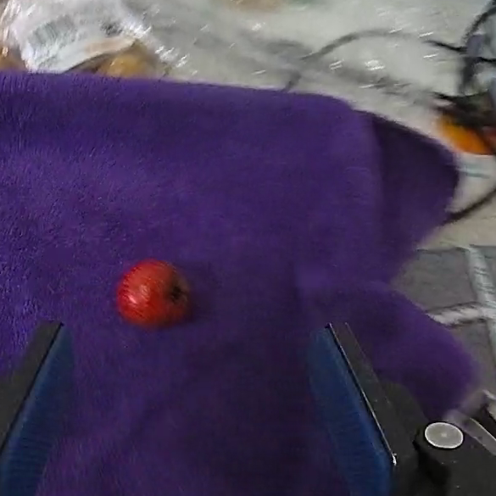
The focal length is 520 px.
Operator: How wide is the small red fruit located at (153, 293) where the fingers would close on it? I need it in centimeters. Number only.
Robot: 2.4
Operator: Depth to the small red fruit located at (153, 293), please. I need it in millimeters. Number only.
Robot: 163
